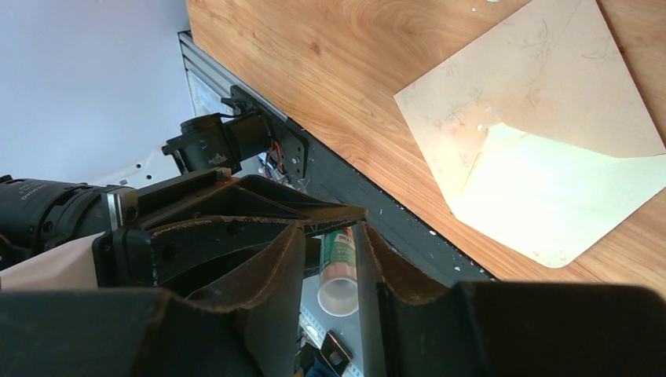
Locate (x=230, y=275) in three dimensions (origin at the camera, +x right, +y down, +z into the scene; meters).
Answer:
(-0.024, 0.022, 0.082)

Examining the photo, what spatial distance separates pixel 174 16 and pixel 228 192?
23.61 inches

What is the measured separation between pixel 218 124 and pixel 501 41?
1.164ft

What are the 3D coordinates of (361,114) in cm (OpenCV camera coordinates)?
(3.4, -7.8, 36.2)

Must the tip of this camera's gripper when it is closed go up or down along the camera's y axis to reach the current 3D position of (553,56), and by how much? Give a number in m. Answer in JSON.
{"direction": "up", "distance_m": 0.098}

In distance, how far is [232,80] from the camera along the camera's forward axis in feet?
1.85

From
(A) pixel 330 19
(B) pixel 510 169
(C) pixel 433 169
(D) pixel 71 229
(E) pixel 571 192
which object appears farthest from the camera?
(A) pixel 330 19

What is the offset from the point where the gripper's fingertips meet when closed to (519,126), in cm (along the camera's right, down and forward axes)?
(14.2, -6.1, 9.0)

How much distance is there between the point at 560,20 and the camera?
196mm

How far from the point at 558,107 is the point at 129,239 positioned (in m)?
0.25

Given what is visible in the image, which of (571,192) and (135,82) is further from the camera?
(135,82)

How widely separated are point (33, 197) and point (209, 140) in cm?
26.7

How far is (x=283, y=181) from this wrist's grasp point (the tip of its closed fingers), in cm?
41.3

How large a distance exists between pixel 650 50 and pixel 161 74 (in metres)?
0.73

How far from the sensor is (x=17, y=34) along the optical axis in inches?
19.76

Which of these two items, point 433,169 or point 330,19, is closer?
point 433,169

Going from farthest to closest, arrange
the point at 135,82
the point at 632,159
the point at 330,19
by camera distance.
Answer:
the point at 135,82
the point at 330,19
the point at 632,159

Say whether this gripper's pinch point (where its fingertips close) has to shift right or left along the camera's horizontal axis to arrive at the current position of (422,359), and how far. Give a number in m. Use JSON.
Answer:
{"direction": "right", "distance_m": 0.019}

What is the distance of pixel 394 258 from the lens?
0.10 meters

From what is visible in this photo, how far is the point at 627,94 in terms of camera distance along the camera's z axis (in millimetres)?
187

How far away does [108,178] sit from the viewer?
0.41 metres

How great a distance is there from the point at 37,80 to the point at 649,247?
791 millimetres

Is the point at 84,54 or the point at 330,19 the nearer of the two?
the point at 330,19

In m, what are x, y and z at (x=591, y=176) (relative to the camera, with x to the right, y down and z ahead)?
(0.171, -0.007, 0.218)

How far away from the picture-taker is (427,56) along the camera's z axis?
0.27 m

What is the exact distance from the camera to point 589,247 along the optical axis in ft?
0.78

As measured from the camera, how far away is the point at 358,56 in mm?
330
